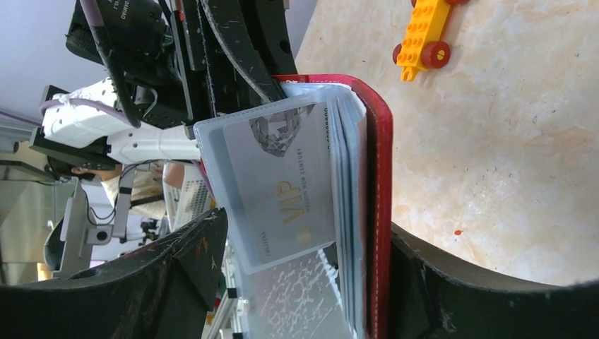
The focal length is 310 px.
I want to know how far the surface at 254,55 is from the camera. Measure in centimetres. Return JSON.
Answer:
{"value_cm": 17.6}
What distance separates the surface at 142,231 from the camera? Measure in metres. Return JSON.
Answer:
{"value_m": 3.343}
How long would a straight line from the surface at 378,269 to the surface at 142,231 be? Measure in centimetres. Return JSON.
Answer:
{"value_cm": 374.9}
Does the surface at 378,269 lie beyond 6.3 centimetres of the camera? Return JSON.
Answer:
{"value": true}
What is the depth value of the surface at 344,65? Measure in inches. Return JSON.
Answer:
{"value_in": 19.6}
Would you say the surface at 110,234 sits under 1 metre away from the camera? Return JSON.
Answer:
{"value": true}
